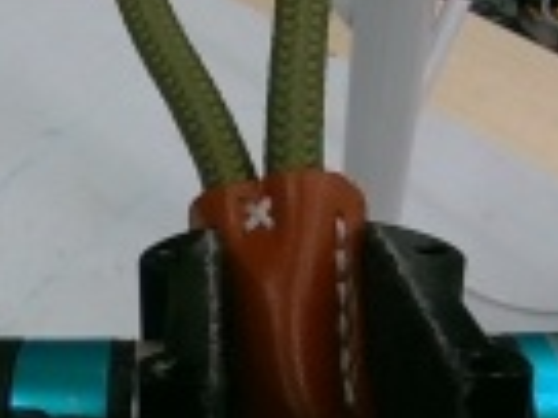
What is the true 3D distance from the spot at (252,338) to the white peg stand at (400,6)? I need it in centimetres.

13 centimetres

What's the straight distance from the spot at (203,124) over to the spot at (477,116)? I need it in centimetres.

32 centimetres

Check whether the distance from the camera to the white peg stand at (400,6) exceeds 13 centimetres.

yes

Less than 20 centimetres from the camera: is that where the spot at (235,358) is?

yes

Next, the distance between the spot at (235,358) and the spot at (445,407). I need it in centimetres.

3 centimetres

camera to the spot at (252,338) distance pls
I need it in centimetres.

10 centimetres

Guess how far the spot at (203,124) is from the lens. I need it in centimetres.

11 centimetres

